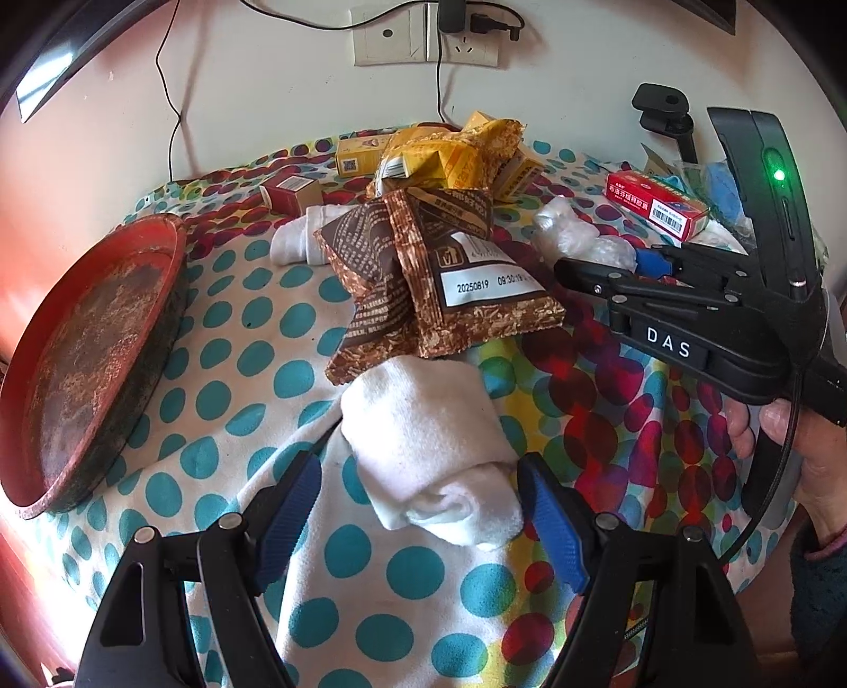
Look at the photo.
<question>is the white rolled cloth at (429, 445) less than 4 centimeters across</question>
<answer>No</answer>
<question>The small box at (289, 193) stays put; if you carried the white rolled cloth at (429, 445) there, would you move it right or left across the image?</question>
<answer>Left</answer>
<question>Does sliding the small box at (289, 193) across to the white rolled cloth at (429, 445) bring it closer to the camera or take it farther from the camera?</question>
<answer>Closer</answer>
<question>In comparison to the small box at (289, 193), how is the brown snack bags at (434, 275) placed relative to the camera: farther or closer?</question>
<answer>Closer</answer>
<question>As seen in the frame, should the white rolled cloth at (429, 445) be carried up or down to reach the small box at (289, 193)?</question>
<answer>Up</answer>
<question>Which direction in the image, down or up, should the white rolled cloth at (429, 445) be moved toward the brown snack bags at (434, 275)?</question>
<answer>Up</answer>
